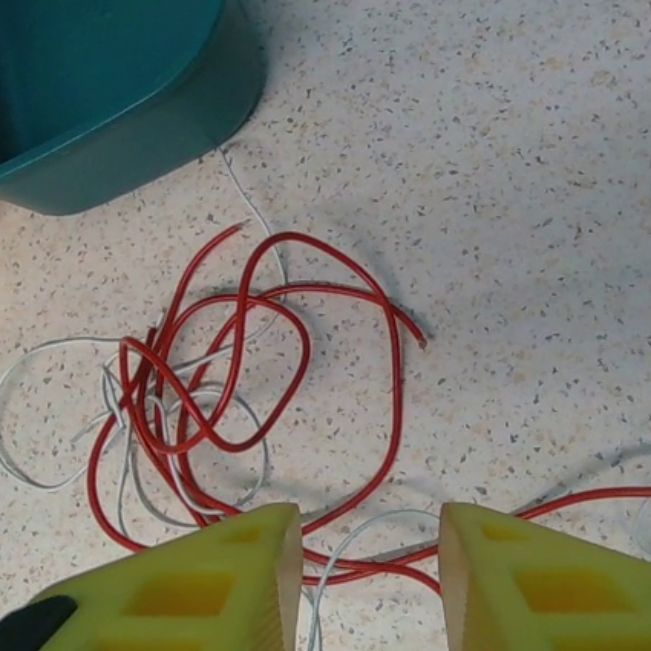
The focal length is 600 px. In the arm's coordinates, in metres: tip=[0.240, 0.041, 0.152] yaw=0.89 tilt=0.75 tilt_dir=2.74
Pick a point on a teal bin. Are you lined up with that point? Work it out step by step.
Teal bin: at (144, 121)
Spot straight below the gripper: (461, 496)
Error right in the picture ≈ -0.110 m
Error up in the picture ≈ 0.142 m
Picture right, in the arm's axes = (cos(yaw), sin(yaw)) = (cos(0.89), sin(0.89)) = (0.629, 0.777)
Picture up, in the arm's axes = (-sin(yaw), cos(yaw)) = (-0.777, 0.629)
Move = error right · picture right + error up · picture up = -0.110 · (0.629, 0.777) + 0.142 · (-0.777, 0.629) = (-0.180, 0.004) m
New position = tip + move = (0.240, 0.041) + (-0.180, 0.004) = (0.060, 0.045) m
Length of the move = √((-0.180)² + 0.004²) = 0.180 m
Lined up (within 0.02 m)? 0.180 ≥ 0.02, so no
